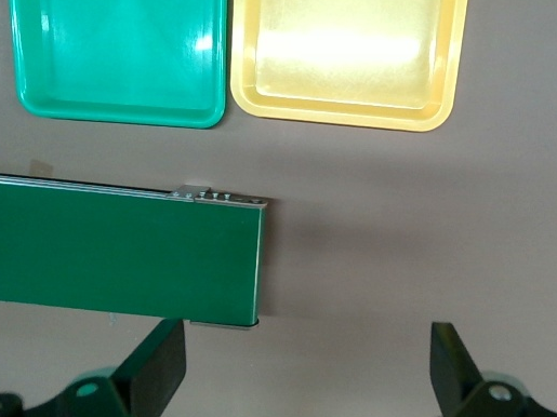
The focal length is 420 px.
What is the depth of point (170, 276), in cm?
49.5
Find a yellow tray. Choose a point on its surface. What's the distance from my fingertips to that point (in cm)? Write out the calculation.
Where the fingertips would meet: pixel (311, 332), depth ≈ 16.4 cm
Yellow tray: pixel (349, 5), depth ≈ 50.1 cm
Ahead = object depth - fingertip depth = 50.1 - 16.4 = 33.7 cm
Right of the fingertips ≈ 2.4 cm
Down from the fingertips ≈ -26.9 cm
Total distance = sqrt(ahead^2 + right^2 + down^2) = sqrt(33.7^2 + 2.4^2 + (-26.9)^2) = 43.2 cm
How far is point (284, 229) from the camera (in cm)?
55.7
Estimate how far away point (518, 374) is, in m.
0.596
